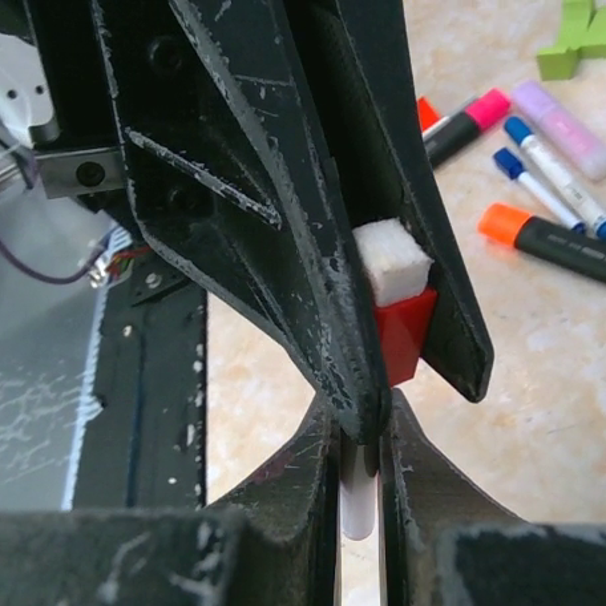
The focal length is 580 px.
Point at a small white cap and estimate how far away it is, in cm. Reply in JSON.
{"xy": [398, 262], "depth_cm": 8.8}
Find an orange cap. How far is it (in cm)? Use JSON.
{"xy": [503, 219], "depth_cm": 39.0}
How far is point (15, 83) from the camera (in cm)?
42.4
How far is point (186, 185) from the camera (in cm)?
12.6
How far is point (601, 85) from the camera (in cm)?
44.3
